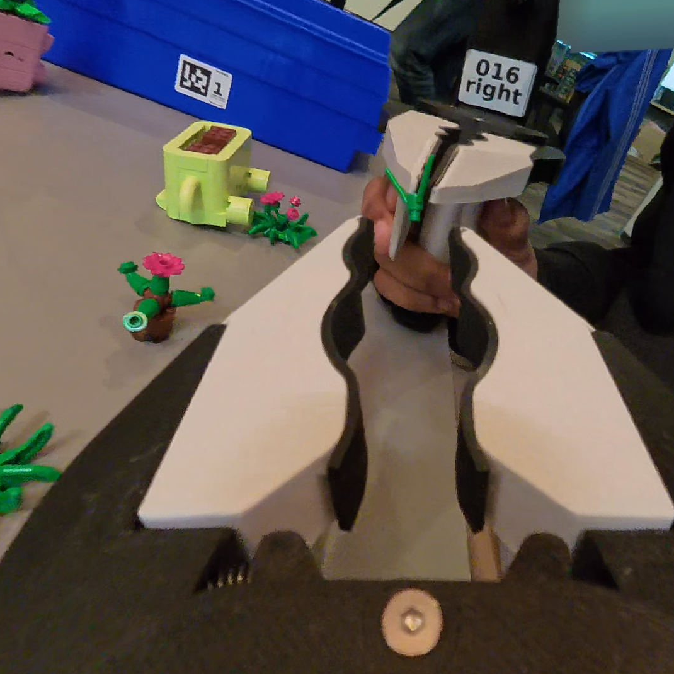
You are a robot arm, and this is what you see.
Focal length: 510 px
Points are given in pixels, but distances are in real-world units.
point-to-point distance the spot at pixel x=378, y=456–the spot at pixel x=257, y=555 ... 0.16 meters
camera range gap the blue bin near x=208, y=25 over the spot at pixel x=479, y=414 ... 0.30 meters
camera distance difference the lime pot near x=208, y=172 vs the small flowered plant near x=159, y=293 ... 0.07 meters
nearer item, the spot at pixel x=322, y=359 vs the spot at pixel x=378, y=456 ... The spot at pixel x=322, y=359
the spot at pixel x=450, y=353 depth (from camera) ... 0.30 meters
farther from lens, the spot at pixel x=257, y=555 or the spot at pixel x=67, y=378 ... The spot at pixel x=67, y=378
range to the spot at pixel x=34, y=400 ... 0.20 meters
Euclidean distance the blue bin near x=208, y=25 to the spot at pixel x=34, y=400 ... 0.31 meters
